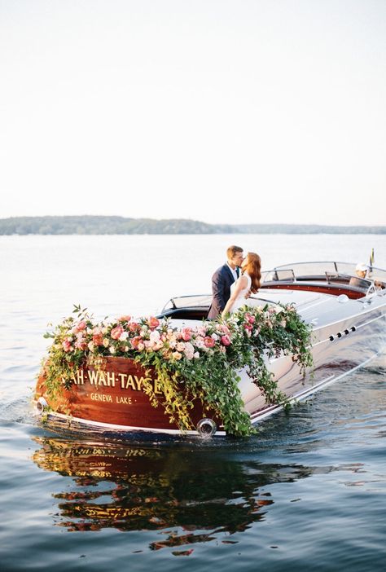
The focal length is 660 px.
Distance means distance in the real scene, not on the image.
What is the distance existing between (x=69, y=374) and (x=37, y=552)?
227cm

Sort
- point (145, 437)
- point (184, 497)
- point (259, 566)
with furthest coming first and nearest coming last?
point (145, 437) > point (184, 497) > point (259, 566)

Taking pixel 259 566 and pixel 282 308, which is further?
pixel 282 308

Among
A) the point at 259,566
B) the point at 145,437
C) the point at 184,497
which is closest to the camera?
the point at 259,566

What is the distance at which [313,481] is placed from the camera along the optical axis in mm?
6164

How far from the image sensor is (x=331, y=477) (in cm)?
627

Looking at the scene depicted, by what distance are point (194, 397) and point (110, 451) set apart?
1.15 meters

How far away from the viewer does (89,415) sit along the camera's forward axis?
6.96 metres

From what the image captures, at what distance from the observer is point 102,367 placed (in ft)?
22.0

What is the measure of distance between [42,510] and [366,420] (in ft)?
14.0

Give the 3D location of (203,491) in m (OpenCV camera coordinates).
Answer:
(0.09, 1.82, 5.86)

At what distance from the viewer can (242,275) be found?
27.5ft

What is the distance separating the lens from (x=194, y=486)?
236 inches

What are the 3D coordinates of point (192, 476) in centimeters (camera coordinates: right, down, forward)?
(0, 179, 623)

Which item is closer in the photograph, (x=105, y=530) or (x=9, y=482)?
(x=105, y=530)

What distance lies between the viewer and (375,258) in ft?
180

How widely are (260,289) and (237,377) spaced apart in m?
4.14

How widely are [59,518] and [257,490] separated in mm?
1751

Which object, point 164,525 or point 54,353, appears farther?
point 54,353

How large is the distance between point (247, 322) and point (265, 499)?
2088 mm

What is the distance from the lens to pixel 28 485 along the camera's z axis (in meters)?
6.21

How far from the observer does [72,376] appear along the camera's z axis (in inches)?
271

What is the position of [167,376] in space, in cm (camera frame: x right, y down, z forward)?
(-25, 87, 639)
